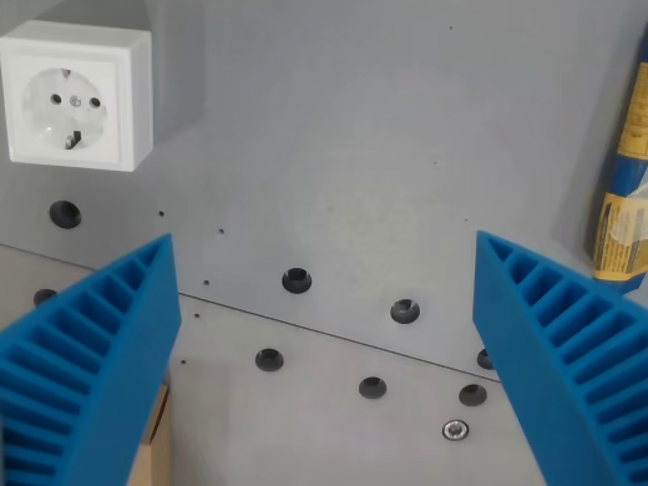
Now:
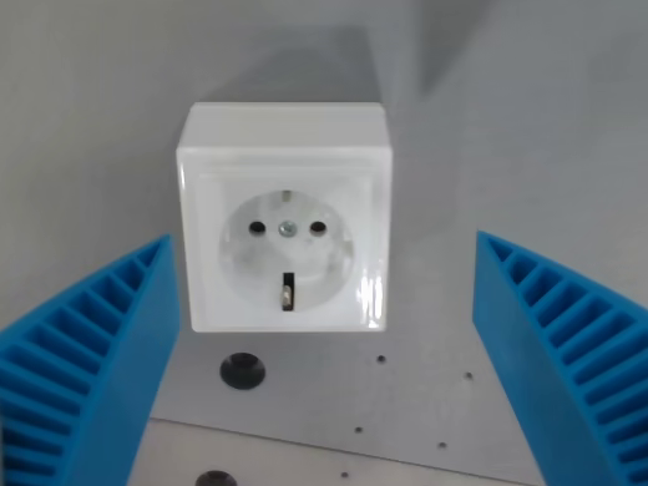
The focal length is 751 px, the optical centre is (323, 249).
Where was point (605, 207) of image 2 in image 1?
[300, 115]
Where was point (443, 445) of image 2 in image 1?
[206, 282]
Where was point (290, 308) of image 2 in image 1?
[70, 148]
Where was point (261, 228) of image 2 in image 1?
[58, 99]
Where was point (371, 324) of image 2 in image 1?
[123, 164]
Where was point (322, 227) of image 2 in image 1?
[96, 101]
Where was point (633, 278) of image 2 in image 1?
[324, 167]
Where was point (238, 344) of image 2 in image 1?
[61, 194]
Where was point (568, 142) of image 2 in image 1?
[273, 68]
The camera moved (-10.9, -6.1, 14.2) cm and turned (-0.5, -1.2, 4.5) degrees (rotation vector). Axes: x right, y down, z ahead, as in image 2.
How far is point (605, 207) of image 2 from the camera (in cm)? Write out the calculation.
In image 1: (300, 115)
Lens distortion: small
Without the rotation = (300, 115) rotated by (0.5, 1.2, -4.5) degrees = (305, 110)
Disparity in x = 305 - 605 = -300 px
Pixels from centre = 305 - 323 = -18 px
Depth = (focal length × move right - pixels from centre × move ahead) / disparity = (751 × (-10.9) - (-18) × 14.2) / (-300) = (-8185.9 - (-255.6)) / (-300) = -7930.3 / (-300) = 26.4 cm
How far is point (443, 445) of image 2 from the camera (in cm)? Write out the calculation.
In image 1: (206, 282)
Lens distortion: small
Without the rotation = (206, 282) rotated by (0.5, 1.2, -4.5) degrees = (225, 284)
Disparity in x = 225 - 443 = -218 px
Pixels from centre = 225 - 323 = -98 px
Depth = (focal length × move right - pixels from centre × move ahead) / disparity = (751 × (-10.9) - (-98) × 14.2) / (-218) = (-8185.9 - (-1391.6)) / (-218) = -6794.3 / (-218) = 31.2 cm
